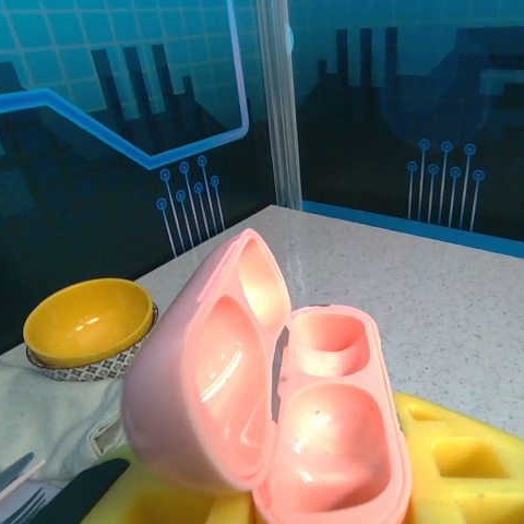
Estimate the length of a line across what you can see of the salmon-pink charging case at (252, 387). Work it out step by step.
Physical size ≈ 4.0 cm
Edges: (161, 320), (407, 502)
Size in pixels = √((407 − 161)² + (502 − 320)²) = 306 px
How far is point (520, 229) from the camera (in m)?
0.662
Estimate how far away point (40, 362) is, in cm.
36.9
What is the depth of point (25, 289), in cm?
49.2
